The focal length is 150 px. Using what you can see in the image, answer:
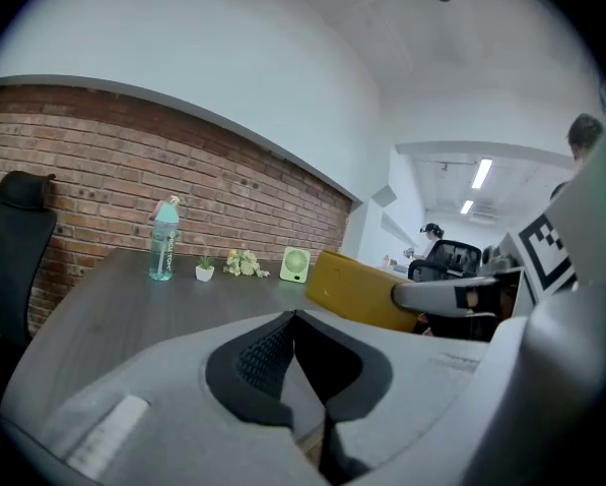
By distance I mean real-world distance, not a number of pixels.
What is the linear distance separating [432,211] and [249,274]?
264.48 inches

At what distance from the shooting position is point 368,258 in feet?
5.434

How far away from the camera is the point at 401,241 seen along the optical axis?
334.8cm

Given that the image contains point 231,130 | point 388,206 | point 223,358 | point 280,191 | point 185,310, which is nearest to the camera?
point 223,358

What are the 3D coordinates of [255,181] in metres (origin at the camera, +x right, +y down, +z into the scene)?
(-0.276, -0.357, 0.826)

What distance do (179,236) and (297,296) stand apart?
2.065ft

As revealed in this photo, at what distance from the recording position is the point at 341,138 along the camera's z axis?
1039 mm

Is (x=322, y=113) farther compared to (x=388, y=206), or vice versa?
(x=388, y=206)

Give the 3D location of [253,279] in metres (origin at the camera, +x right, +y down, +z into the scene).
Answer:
(-0.219, 0.161, 0.650)

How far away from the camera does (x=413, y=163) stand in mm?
2844

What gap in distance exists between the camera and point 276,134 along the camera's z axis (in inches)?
27.52

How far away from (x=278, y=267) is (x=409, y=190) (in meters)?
3.315

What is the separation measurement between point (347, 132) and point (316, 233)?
895 millimetres

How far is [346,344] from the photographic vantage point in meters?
0.064

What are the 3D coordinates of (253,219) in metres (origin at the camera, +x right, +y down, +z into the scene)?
(-0.295, -0.141, 0.875)

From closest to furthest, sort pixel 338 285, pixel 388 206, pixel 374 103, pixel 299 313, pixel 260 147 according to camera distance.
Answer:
pixel 299 313 → pixel 338 285 → pixel 260 147 → pixel 374 103 → pixel 388 206

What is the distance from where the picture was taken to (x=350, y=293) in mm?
191

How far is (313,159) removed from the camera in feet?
2.958

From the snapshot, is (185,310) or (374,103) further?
(374,103)

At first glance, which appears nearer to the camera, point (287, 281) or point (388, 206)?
point (287, 281)

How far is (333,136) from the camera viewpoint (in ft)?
3.208

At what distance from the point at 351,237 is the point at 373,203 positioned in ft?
1.363

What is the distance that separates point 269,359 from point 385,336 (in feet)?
0.206
